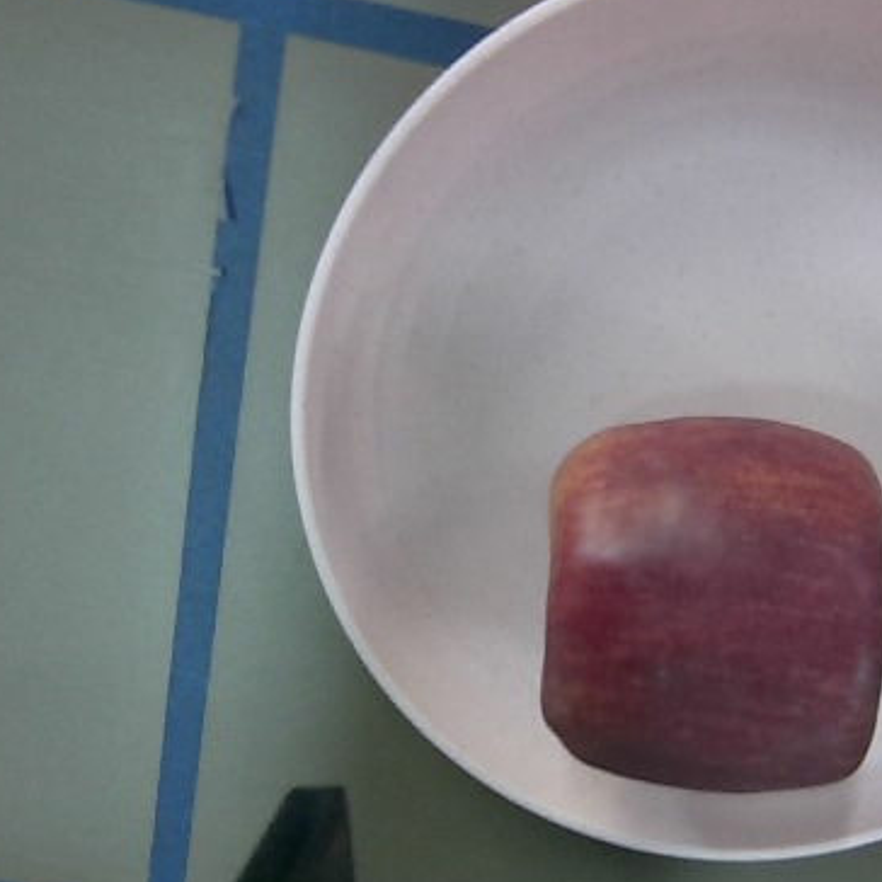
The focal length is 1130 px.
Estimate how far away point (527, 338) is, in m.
0.253
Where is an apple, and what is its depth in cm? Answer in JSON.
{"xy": [718, 546], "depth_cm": 19.7}
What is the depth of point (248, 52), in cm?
24.0
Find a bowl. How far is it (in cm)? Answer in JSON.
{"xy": [846, 202], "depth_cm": 24.4}
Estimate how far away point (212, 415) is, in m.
0.265
